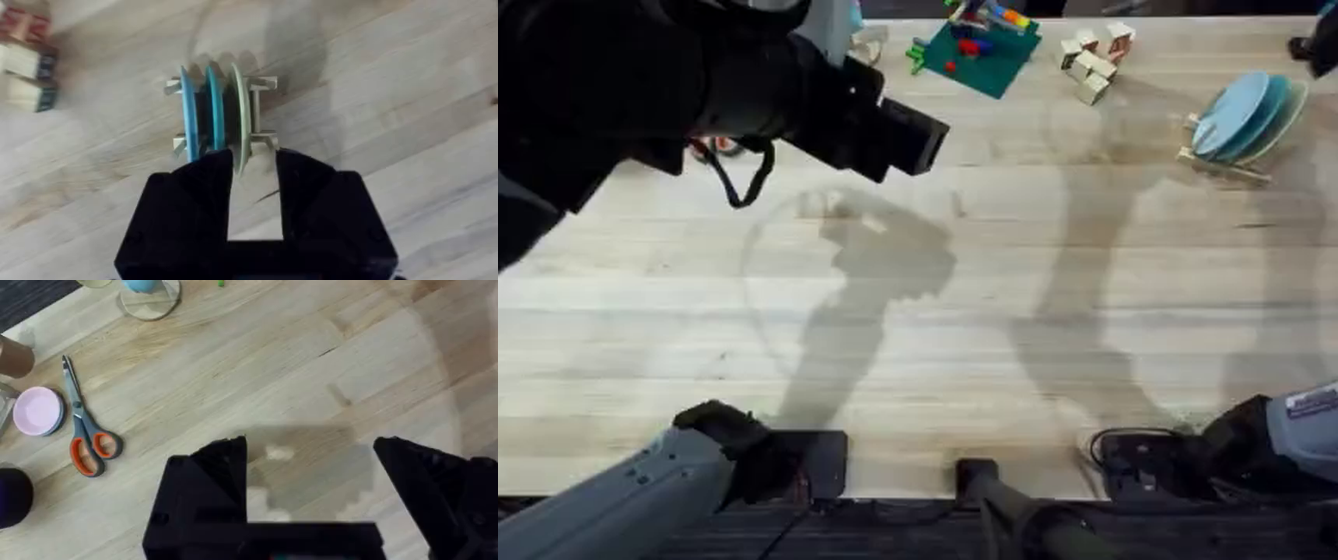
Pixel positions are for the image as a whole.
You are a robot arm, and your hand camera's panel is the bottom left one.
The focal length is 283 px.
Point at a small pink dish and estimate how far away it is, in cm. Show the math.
Pixel: (39, 409)
Endpoints: (39, 386), (39, 436)
Size in the image = 436 - 386 = 50 px
True size: about 8.0 cm
Distance = focal length * true size / size in the image = 283 * 8.0 / 50 = 45.3 cm
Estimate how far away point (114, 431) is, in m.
0.46
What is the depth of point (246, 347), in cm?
45.1
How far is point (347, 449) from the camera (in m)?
0.41
